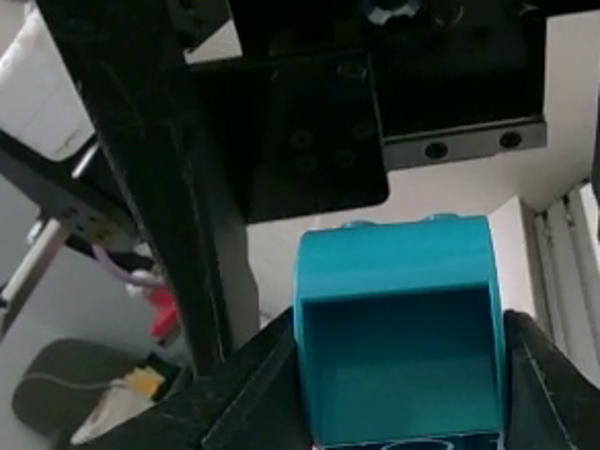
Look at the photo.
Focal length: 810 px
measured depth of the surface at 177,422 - 9.4 cm
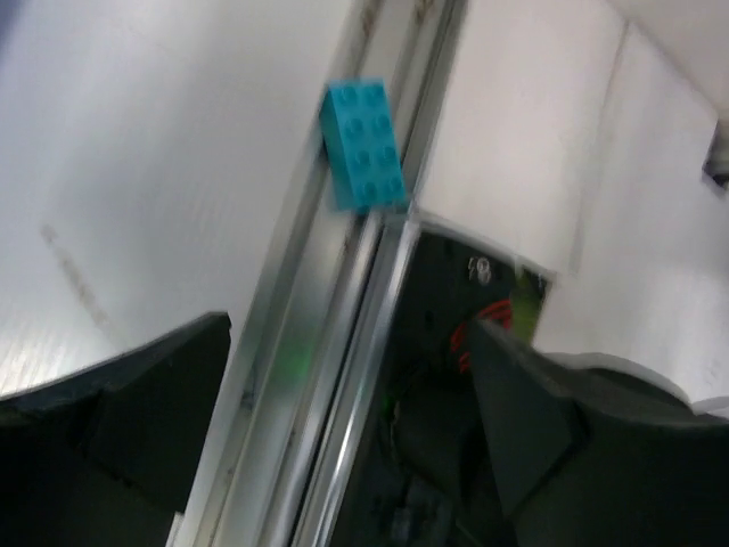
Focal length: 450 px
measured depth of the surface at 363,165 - 22.1 cm
